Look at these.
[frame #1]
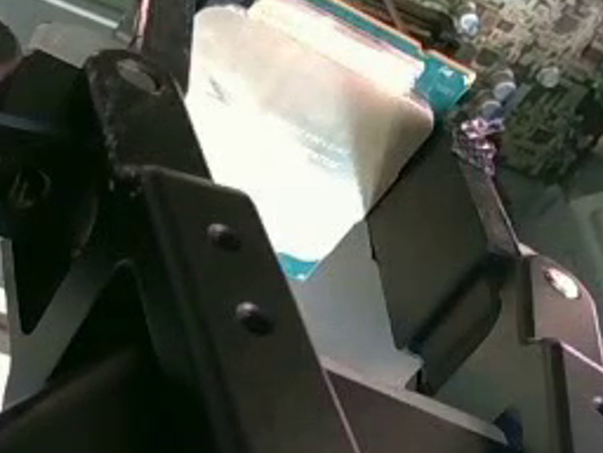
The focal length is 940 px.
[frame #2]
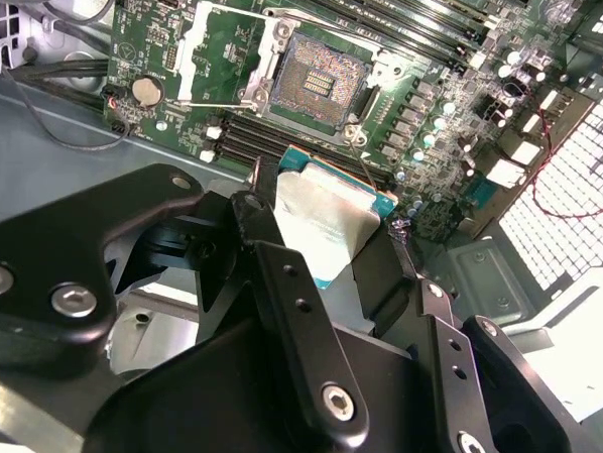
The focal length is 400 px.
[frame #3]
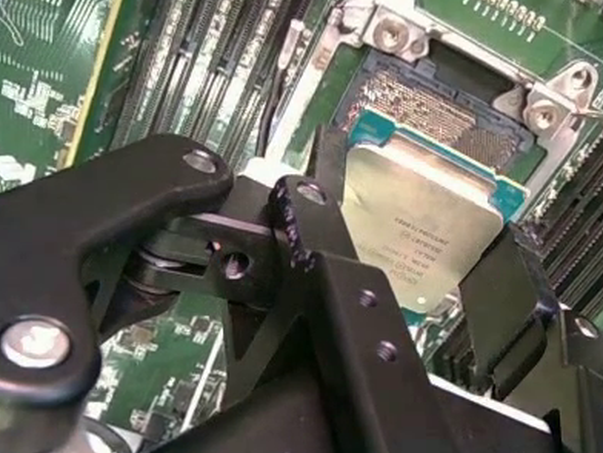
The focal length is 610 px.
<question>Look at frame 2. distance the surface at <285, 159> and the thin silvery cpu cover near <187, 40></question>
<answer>5 in</answer>
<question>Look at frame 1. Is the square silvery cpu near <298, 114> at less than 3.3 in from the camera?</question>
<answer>no</answer>
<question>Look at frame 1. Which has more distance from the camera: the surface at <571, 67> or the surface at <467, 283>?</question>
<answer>the surface at <571, 67></answer>
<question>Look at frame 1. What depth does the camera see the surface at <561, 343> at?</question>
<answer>4 in</answer>
